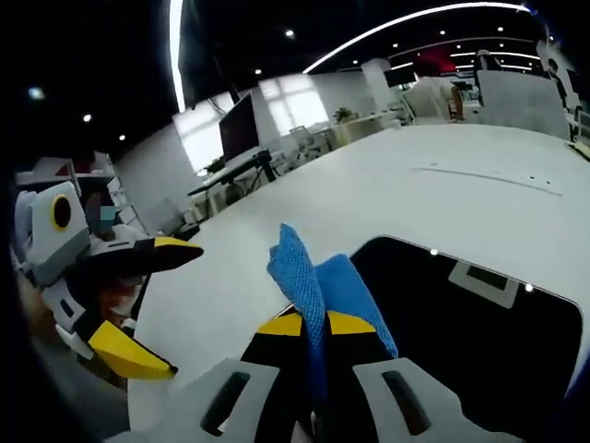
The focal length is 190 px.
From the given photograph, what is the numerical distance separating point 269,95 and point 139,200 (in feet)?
12.589

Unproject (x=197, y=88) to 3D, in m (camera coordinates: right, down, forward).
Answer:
(-2.247, -2.884, 2.809)

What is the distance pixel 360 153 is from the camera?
0.544 meters

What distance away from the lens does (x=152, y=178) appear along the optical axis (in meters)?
3.118

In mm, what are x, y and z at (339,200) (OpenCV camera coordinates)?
(54, -42, 308)

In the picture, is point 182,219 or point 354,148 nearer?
point 354,148

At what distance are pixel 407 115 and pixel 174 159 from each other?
4826mm

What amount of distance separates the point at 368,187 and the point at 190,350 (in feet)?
1.100

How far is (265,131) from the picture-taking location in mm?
4043

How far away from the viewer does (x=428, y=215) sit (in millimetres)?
189

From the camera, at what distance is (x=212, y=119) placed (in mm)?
3412

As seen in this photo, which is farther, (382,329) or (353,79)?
(353,79)

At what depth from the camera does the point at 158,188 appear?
3.221 meters

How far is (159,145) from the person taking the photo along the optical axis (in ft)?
9.999

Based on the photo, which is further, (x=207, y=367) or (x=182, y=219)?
(x=182, y=219)

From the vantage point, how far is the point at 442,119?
1192 millimetres

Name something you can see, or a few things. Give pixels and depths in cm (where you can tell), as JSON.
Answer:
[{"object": "dark rectangular mirror", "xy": [461, 341]}, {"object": "blue cleaning cloth", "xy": [322, 280]}, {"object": "white table", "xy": [387, 194], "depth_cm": 26.7}]

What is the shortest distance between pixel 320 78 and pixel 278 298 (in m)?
5.795
